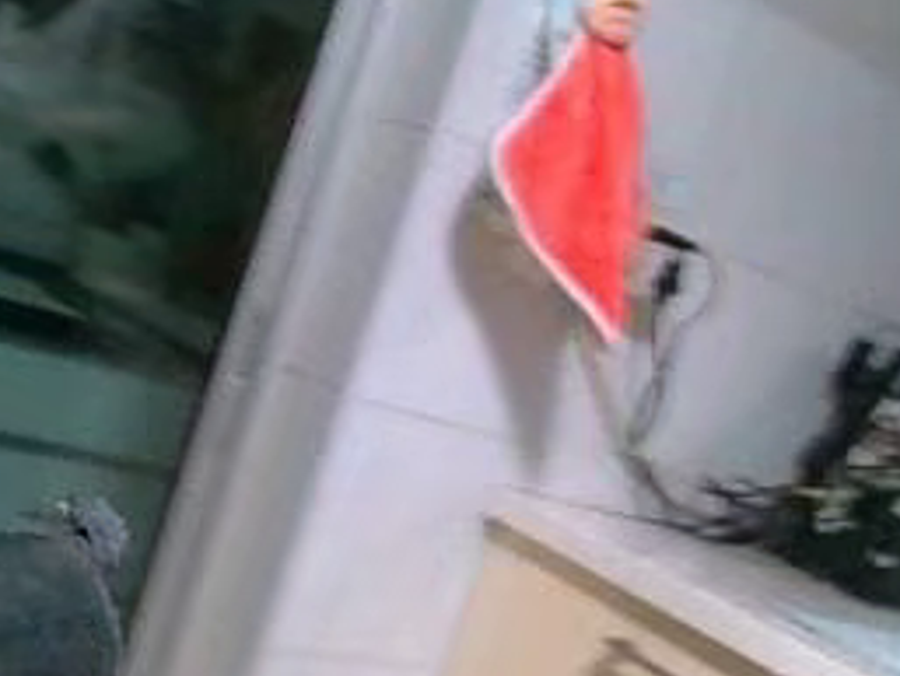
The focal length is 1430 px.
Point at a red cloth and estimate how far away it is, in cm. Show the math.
Pixel: (562, 159)
Edge pixels: (567, 50), (567, 292)
Size in the image = 292 - 50 = 242 px
Real size: about 19.2 cm
Depth = focal length * real size / size in the image = 1430 * 19.2 / 242 = 113.5 cm
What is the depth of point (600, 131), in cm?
115.2
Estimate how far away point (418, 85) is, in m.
1.15
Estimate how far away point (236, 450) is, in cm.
124.9
